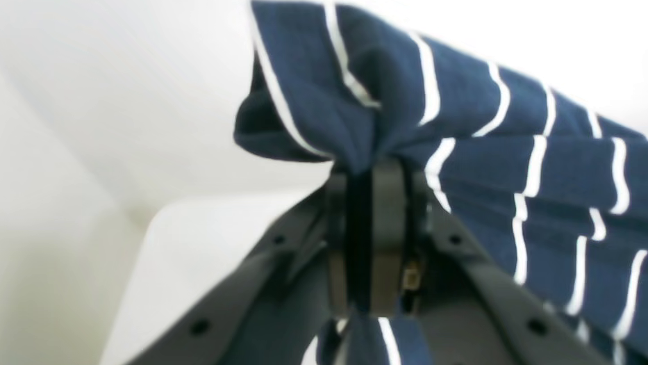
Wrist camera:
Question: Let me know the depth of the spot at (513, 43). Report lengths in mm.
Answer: 440 millimeters.

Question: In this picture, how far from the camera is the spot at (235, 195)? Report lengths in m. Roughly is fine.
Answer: 0.68 meters.

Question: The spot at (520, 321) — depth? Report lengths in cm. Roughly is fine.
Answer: 6 centimeters.

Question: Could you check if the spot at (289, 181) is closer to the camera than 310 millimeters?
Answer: No.

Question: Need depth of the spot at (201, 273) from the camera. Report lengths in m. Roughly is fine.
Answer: 0.60 meters.

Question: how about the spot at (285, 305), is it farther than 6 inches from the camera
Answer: No.

